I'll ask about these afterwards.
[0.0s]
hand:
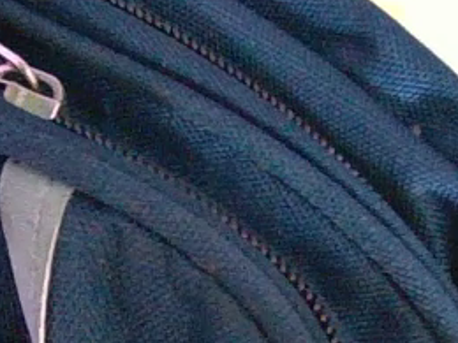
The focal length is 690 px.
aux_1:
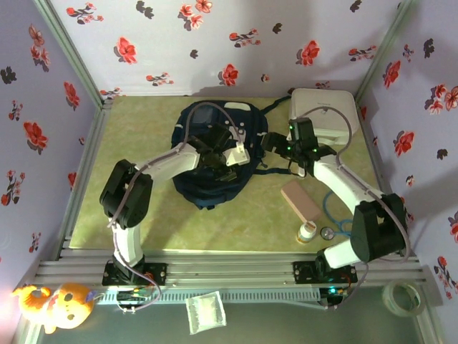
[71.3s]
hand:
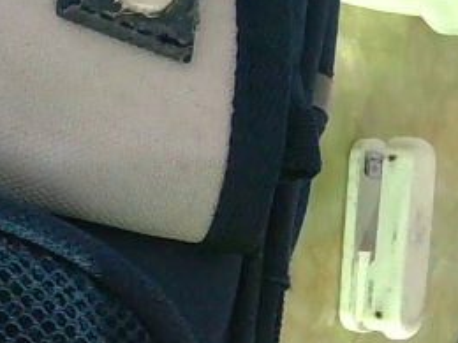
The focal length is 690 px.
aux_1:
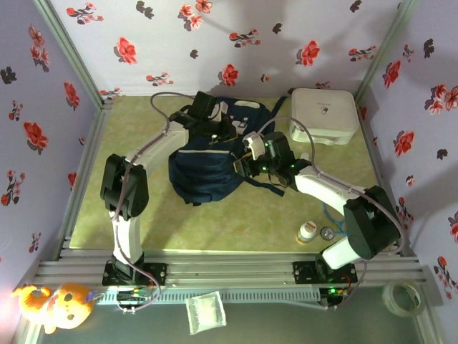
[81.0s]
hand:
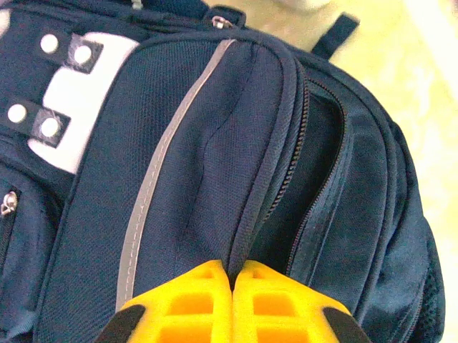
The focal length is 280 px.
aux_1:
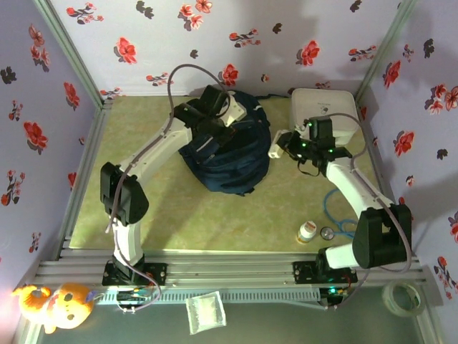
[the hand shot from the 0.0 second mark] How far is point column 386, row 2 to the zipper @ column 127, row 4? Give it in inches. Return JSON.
{"value_in": 3.1}
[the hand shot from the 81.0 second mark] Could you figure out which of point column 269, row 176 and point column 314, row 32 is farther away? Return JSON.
{"value": "point column 314, row 32"}
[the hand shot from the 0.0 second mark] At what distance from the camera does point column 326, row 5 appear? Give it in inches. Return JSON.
{"value_in": 4.7}
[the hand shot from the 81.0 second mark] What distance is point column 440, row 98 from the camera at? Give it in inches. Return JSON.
{"value_in": 12.4}
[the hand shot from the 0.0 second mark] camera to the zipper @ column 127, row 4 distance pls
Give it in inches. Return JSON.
{"value_in": 4.4}
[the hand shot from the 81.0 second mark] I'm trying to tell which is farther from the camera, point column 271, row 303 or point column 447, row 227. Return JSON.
{"value": "point column 447, row 227"}
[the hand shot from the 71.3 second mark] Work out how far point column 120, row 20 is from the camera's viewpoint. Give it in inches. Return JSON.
{"value_in": 4.3}
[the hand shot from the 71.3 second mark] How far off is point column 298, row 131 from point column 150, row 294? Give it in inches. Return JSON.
{"value_in": 1.8}
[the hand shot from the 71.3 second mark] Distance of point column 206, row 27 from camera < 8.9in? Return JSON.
{"value": true}
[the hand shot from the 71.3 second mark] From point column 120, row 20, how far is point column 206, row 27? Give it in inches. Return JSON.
{"value_in": 0.7}
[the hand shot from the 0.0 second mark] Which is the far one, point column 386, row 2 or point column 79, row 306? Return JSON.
{"value": "point column 386, row 2"}
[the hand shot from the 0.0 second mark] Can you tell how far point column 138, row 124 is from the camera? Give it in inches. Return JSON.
{"value_in": 4.2}
